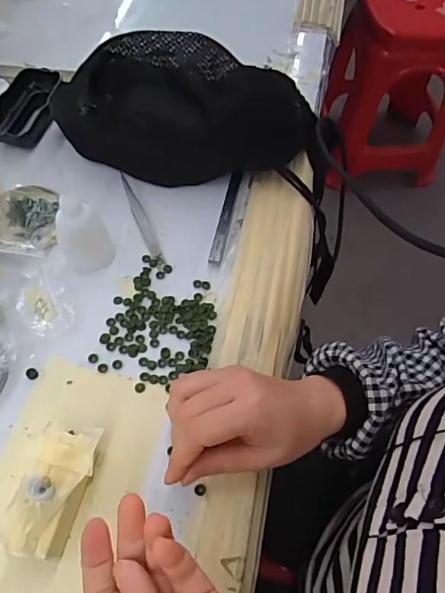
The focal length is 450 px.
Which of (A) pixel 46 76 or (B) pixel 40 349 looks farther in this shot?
(A) pixel 46 76

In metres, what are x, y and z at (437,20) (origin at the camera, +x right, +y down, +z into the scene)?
(0.585, -0.744, 1.298)

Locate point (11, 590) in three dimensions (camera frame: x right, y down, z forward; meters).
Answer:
(-0.140, 0.196, 0.276)

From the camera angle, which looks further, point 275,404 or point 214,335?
point 214,335

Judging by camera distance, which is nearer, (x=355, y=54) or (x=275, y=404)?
(x=275, y=404)

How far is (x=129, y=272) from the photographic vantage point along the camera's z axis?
41.8 centimetres

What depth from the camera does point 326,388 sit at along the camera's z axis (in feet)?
1.09

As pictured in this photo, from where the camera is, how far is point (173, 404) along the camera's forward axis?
0.984ft

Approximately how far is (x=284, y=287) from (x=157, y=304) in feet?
0.38

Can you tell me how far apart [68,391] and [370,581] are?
0.25m

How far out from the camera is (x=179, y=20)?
1079mm

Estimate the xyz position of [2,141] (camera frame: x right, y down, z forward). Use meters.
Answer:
(-0.236, -0.163, 0.494)

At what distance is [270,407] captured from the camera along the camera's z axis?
281 millimetres

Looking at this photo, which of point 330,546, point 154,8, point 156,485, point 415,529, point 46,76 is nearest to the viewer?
point 415,529

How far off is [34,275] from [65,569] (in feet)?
0.82

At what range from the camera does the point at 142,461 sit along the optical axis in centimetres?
32.7

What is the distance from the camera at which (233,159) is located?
43.9 cm

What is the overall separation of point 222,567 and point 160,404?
126mm

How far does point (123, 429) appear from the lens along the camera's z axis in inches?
13.36

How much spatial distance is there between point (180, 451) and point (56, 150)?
1.264 feet

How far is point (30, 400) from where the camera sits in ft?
1.14

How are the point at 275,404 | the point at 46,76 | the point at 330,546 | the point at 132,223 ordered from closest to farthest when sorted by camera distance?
1. the point at 275,404
2. the point at 330,546
3. the point at 132,223
4. the point at 46,76

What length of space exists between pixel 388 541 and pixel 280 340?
0.597 ft
